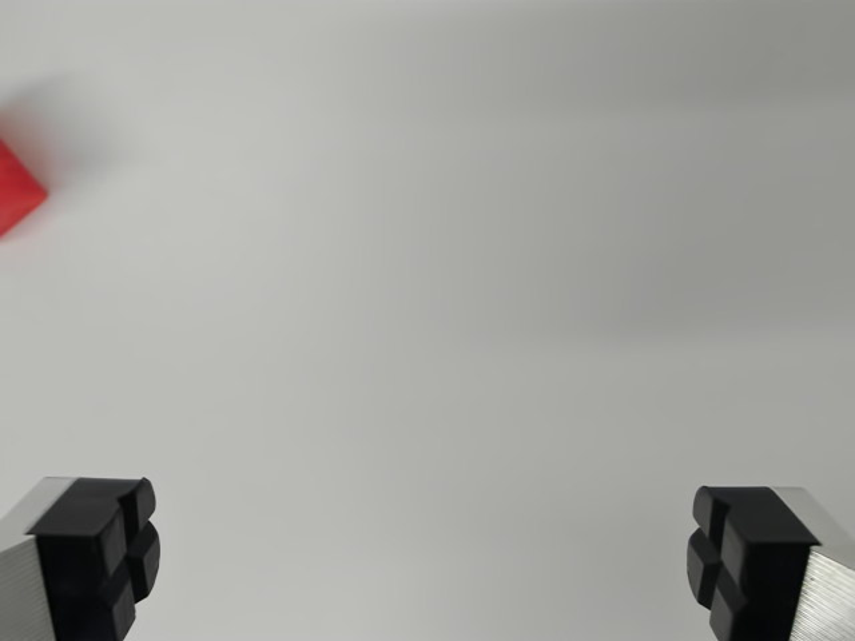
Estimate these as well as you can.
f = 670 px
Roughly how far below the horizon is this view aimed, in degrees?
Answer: 71
